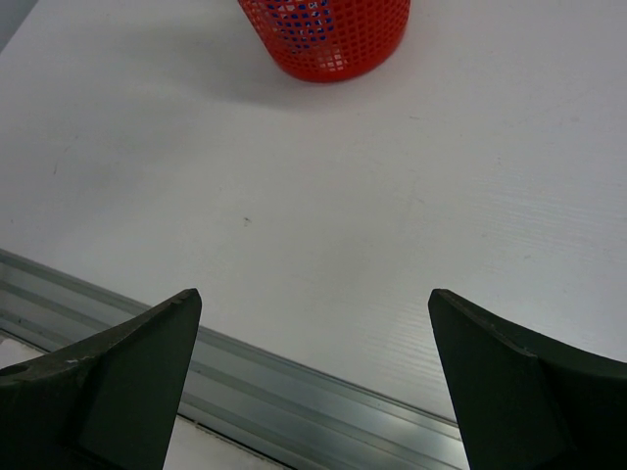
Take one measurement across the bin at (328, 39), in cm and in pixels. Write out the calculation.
Physical span ≈ 15.6 cm
Opposite edges: (262, 41), (400, 41)
Span in pixels = 400 − 262 = 138 px
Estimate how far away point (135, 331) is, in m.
0.103
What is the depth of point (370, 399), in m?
0.316
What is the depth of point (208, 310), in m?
0.379
